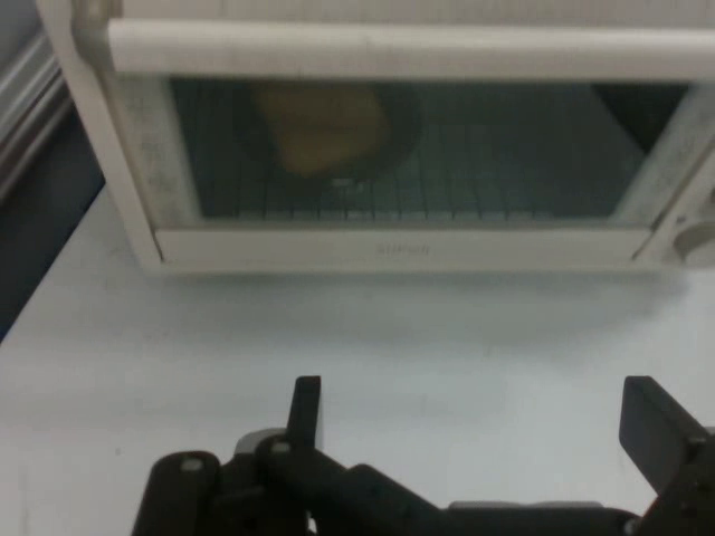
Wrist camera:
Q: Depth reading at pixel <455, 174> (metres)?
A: 0.488 m
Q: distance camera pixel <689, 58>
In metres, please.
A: 0.327 m
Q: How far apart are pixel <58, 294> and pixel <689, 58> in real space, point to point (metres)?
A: 0.495 m
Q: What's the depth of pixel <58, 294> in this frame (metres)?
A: 0.574 m
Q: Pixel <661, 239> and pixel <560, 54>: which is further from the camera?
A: pixel <661, 239>
